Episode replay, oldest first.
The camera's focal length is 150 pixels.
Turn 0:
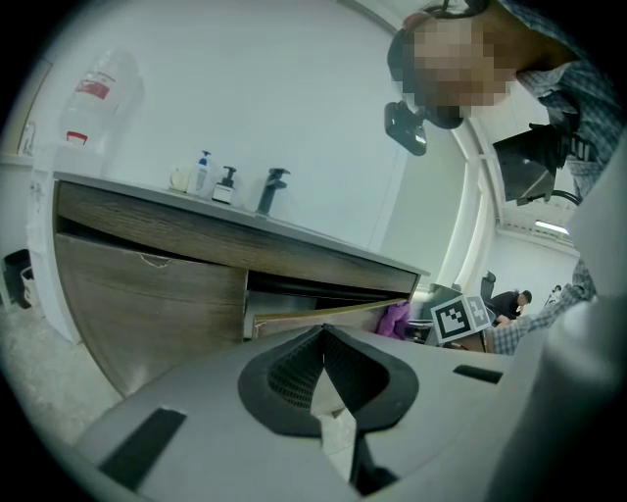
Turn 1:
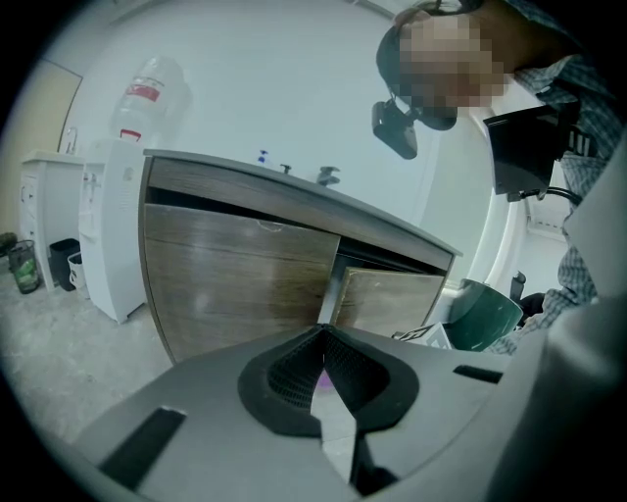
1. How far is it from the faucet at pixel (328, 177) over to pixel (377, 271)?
roughly 42.7cm
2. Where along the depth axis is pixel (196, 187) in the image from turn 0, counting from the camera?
roughly 43.6cm
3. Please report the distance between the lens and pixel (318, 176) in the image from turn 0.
roughly 64.1cm
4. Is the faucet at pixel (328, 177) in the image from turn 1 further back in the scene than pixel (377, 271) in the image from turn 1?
yes
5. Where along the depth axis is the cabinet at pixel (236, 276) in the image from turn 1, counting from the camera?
roughly 24.5cm
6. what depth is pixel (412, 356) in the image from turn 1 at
roughly 6.3cm
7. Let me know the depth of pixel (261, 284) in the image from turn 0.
roughly 21.0cm
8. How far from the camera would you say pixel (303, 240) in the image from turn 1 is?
roughly 25.7cm
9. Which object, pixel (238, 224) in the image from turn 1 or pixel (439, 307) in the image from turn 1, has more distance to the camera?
pixel (439, 307) in the image from turn 1
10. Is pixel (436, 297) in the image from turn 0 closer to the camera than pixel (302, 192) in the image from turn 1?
no
